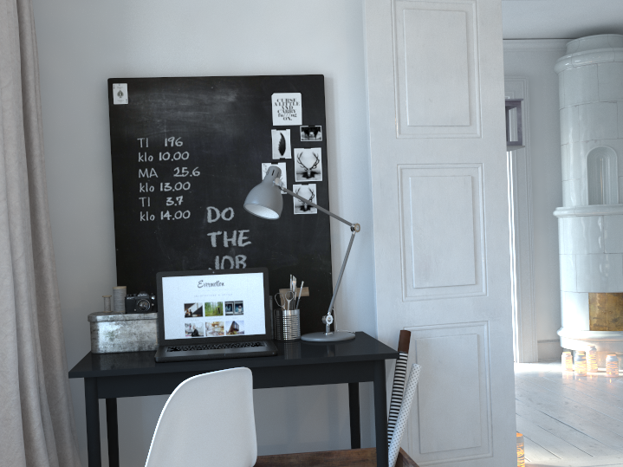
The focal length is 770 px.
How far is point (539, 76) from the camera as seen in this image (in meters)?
6.85

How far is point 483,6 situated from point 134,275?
1976mm

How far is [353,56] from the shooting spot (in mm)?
3533

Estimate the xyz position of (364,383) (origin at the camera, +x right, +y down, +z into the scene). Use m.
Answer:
(0.24, 0.69, 3.53)

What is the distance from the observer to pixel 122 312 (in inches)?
122

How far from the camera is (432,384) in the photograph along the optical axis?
3.43 m

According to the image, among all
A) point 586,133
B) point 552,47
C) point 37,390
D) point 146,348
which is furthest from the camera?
point 552,47

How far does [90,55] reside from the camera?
3.37m

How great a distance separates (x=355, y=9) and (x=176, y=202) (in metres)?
1.20

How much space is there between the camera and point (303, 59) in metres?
3.50

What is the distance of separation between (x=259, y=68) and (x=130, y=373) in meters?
1.55

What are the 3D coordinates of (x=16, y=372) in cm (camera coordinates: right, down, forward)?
(-100, 47, 257)

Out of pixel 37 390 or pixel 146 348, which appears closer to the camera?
pixel 37 390

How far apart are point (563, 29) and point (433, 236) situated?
3.82 m

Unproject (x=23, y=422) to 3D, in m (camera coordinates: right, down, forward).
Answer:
(-1.01, 0.67, 2.66)

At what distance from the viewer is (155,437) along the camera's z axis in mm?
2081

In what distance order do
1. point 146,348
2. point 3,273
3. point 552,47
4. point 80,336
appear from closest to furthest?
1. point 3,273
2. point 146,348
3. point 80,336
4. point 552,47

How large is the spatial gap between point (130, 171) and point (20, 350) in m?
1.00

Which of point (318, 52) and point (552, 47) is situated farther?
point (552, 47)

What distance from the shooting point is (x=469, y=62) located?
11.5ft

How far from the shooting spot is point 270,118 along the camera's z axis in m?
3.42

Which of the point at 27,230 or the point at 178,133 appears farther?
the point at 178,133

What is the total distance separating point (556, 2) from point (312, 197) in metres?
3.24
